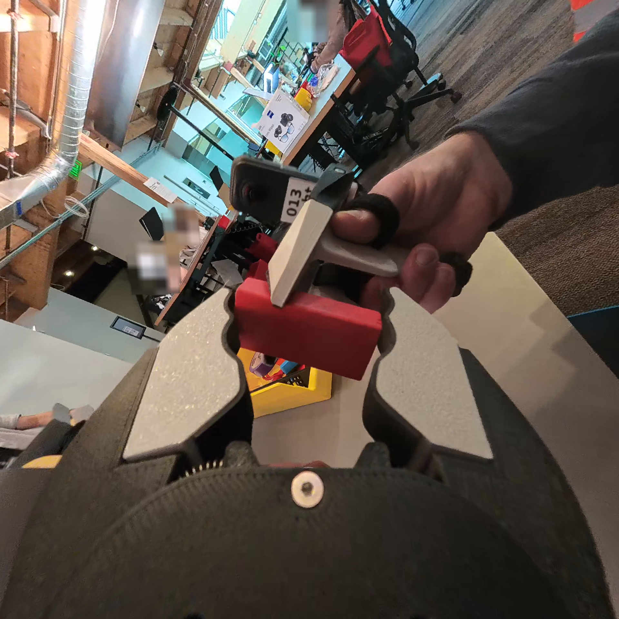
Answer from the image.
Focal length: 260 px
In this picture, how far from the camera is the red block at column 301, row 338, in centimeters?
roughly 11.2 cm
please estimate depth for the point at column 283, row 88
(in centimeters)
roughly 143.4 cm
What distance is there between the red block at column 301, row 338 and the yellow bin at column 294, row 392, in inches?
roughly 10.9 in
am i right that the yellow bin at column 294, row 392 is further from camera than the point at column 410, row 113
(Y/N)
N
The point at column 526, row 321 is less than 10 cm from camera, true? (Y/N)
N
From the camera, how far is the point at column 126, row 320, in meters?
roughly 2.885 m
